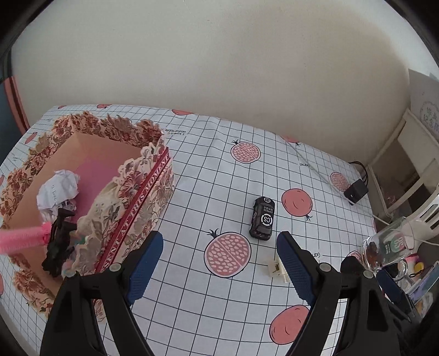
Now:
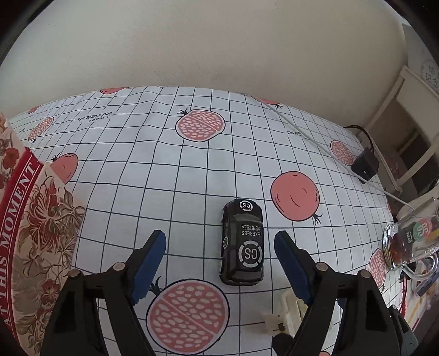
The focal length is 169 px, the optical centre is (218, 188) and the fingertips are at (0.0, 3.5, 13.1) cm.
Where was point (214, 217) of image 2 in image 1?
[249, 204]
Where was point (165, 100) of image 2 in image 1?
[223, 131]
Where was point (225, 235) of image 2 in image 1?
[254, 212]
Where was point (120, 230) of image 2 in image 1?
[197, 202]
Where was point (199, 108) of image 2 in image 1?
[245, 141]
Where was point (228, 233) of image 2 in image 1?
[257, 210]
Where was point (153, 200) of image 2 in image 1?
[217, 190]
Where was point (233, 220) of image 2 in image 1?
[259, 204]
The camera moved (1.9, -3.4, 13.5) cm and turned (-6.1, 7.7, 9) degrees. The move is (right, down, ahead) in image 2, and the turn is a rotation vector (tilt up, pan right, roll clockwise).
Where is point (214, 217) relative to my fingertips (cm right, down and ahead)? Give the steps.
Same point in image 1: (249, 204)
Lens distortion: small
With the camera's turn undone = (249, 204) rotated by (6.1, -7.7, -9) degrees = (227, 183)
Parallax in y = 183 − 217 = -34 px
Pixels from centre = 183 − 188 = -5 px
Depth = (focal length × move down − pixels from centre × move ahead) / parallax = (169 × (-3.4) − (-5) × 13.5) / (-34) = (-574.6 − (-67.5)) / (-34) = -507.1 / (-34) = 14.9 cm
Right of the camera = (x − centre x) × depth / focal length = (214 − 218) × 14.9 / 169 = -0.4 cm
Down from the camera = (y − centre y) × depth / focal length = (217 − 188) × 14.9 / 169 = 2.6 cm
Offset = (right, down, depth) − fingertips = (-0.4, 2.6, 14.9) − (0.0, 3.5, 13.1) = (-0.4, -0.9, 1.8) cm
Between the fingers? no
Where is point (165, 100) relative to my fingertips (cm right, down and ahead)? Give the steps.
Same point in image 1: (223, 131)
Lens distortion: too large to triangulate
Estimated depth ≈ 22.9 cm
Right of the camera ≈ -8.4 cm
Down from the camera ≈ -13.9 cm
Offset = (right, down, depth) − fingertips = (-8.4, -13.9, 22.9) − (0.0, 3.5, 13.1) = (-8.4, -17.4, 9.8) cm
Between the fingers? no
